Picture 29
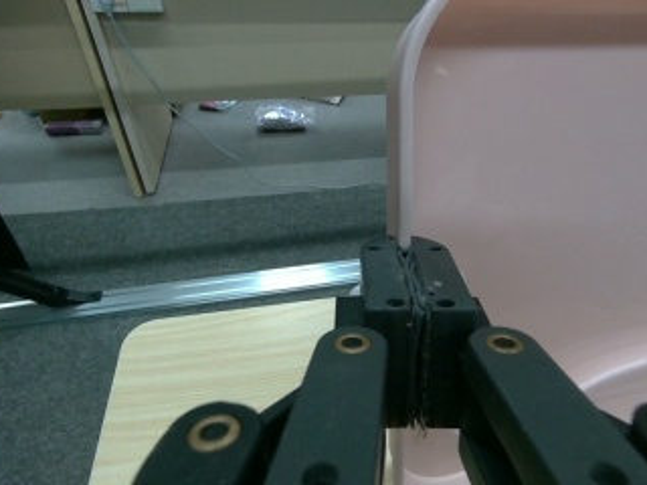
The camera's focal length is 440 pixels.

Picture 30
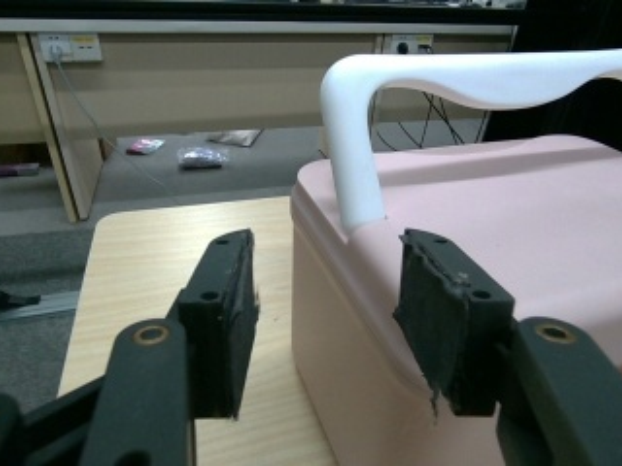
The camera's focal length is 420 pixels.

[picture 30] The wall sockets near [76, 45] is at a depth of 126.8 centimeters.
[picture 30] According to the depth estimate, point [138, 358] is 6.2 centimeters from the camera.
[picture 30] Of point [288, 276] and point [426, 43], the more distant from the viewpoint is point [426, 43].
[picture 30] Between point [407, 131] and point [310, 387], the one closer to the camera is point [310, 387].
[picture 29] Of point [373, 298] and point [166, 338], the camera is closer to point [373, 298].
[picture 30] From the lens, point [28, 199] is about 170.1 centimeters away.
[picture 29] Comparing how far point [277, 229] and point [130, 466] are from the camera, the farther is point [277, 229].
